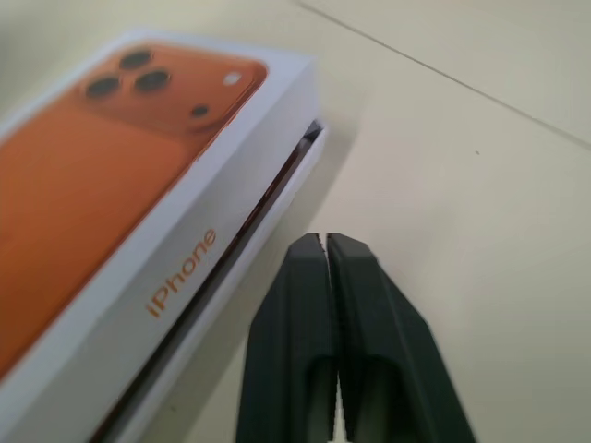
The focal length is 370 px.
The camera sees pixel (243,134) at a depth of 5.1 in.
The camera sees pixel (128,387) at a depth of 4.4 in.
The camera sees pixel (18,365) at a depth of 3.7 in.
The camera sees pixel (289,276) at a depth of 2.9 in.
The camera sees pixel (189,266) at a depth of 4.7 in.
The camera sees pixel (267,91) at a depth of 5.5 in.
